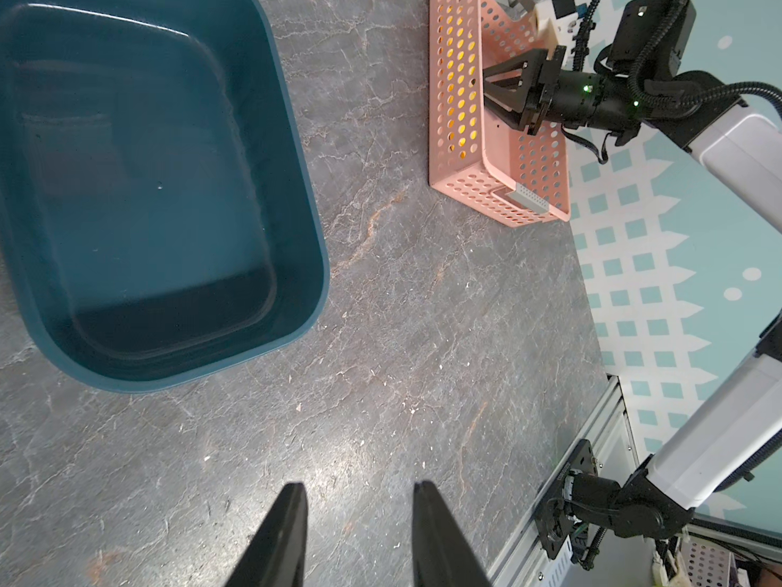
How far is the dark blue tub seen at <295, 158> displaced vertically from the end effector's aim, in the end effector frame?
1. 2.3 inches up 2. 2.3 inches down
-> 1. 2.3 inches up
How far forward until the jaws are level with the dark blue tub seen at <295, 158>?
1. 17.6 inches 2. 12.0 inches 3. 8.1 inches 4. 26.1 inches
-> 3. 8.1 inches
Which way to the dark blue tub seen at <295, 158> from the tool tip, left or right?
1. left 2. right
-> 1. left
